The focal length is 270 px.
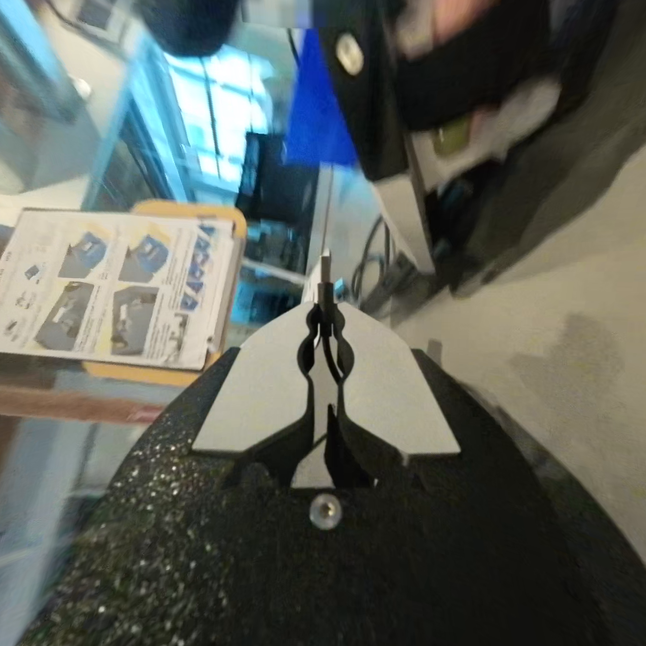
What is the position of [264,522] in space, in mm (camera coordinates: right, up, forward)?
(-10, -35, 48)

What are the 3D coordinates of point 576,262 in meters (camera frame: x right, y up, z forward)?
(0.088, 0.021, 0.094)

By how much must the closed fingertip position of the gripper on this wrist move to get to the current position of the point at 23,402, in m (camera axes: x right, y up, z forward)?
(-2.222, -0.602, 1.866)

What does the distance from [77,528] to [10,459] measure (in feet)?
3.461

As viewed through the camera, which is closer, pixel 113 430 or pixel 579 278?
pixel 579 278

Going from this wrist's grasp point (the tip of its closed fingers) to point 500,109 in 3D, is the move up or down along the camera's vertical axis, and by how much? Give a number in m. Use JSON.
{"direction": "up", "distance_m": 0.059}

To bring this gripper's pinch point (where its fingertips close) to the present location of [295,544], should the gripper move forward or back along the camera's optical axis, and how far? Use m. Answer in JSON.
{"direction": "back", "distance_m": 0.098}

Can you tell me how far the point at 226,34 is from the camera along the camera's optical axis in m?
0.124

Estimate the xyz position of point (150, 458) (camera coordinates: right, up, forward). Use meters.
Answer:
(-0.039, -0.031, 0.062)

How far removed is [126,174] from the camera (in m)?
3.773

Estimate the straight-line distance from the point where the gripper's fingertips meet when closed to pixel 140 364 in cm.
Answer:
44.0

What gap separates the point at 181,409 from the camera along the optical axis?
7.3cm

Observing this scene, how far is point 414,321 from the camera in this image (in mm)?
183

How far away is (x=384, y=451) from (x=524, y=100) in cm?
11.4

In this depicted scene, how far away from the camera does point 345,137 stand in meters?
0.359

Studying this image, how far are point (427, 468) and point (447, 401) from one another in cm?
2.2

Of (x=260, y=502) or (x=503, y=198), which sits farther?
(x=503, y=198)

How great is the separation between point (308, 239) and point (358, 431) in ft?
10.762

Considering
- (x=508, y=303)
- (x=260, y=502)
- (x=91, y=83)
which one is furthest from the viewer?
(x=91, y=83)

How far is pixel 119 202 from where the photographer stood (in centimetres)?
370.7

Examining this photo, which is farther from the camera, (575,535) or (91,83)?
(91,83)

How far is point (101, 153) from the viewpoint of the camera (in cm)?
251.2

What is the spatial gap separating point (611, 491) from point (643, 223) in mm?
77

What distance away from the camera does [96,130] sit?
251.3cm

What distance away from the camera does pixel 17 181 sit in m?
2.180

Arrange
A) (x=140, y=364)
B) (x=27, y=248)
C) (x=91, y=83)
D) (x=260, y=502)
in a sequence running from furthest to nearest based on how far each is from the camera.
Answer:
(x=91, y=83) → (x=27, y=248) → (x=140, y=364) → (x=260, y=502)
